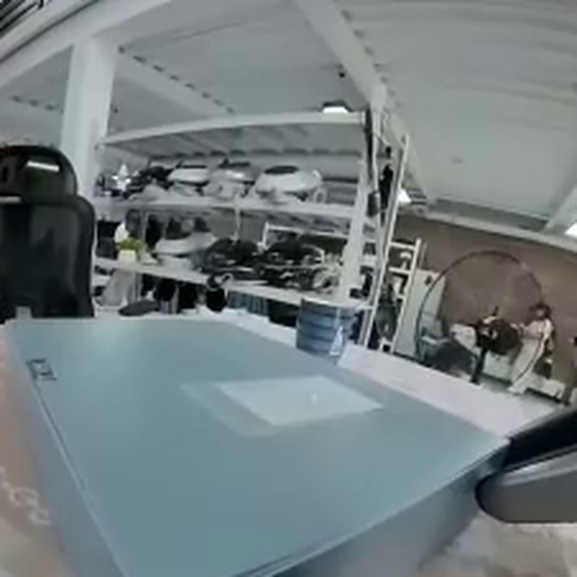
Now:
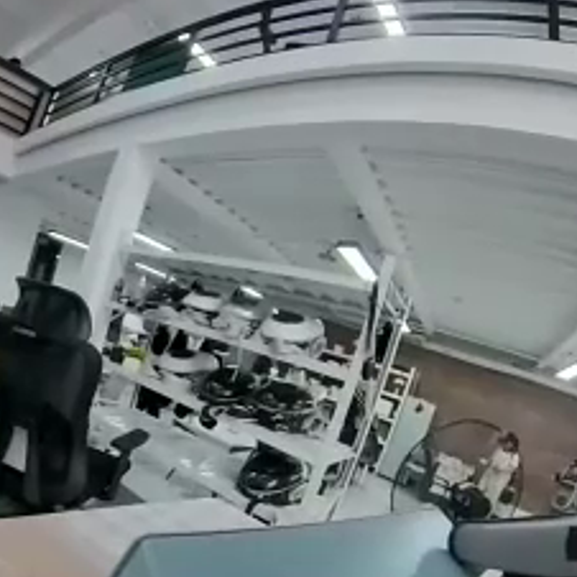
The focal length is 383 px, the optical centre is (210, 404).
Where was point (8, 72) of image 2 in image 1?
out of view
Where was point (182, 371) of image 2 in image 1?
[181, 252]
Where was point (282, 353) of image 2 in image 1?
[282, 203]
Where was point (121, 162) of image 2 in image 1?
[78, 57]
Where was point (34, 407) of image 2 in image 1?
[33, 282]
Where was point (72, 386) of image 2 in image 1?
[69, 245]
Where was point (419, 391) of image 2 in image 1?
[427, 263]
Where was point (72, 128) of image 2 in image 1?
[21, 39]
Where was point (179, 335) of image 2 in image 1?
[171, 222]
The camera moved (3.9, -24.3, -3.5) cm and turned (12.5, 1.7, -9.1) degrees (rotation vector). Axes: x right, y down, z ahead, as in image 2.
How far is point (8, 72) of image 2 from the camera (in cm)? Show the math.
Match in image 1: out of view, so can't triangulate
Depth by eye ≈ 336.4 cm
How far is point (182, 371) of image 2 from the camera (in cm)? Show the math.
Match in image 1: (181, 252)
Lens distortion: too large to triangulate
Depth by eye ≈ 251.2 cm
